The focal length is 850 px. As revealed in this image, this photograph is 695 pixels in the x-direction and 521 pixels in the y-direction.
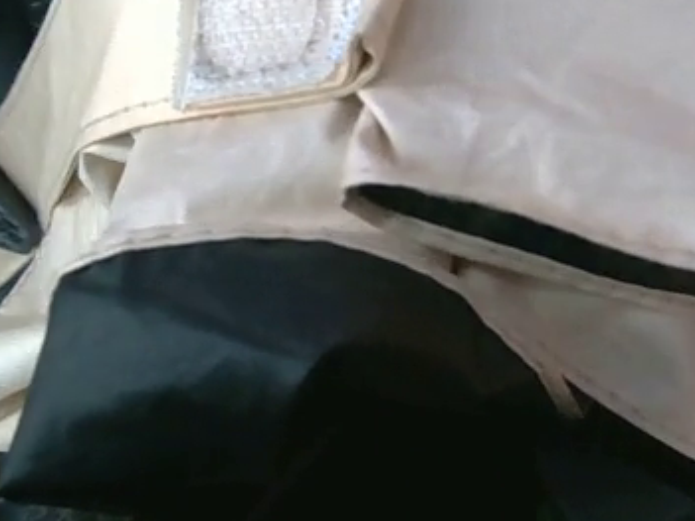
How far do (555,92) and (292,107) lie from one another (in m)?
0.03

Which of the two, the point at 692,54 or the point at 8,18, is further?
the point at 8,18

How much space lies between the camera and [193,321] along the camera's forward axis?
0.286 feet

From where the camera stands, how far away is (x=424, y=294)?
0.307ft

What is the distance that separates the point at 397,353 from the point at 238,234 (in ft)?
0.08

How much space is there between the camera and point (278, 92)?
3.91 inches

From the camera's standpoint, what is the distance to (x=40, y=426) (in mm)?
88

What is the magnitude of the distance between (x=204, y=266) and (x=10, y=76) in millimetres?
273

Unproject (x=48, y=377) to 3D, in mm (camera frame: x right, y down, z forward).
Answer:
(-31, 12, 93)

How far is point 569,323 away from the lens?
0.339 ft

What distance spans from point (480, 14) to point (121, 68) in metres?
0.05

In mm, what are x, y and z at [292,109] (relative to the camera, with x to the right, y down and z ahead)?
(-6, -18, 101)

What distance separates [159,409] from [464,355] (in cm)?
3.2

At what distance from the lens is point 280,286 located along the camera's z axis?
89mm

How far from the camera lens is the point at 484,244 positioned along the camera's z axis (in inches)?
3.82

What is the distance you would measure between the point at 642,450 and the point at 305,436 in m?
0.04

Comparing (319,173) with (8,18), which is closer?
(319,173)

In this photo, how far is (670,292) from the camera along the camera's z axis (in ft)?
0.33

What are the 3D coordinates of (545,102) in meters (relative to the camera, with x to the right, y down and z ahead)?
(0.022, -0.018, 0.094)

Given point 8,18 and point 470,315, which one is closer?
point 470,315

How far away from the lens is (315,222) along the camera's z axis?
0.10 metres
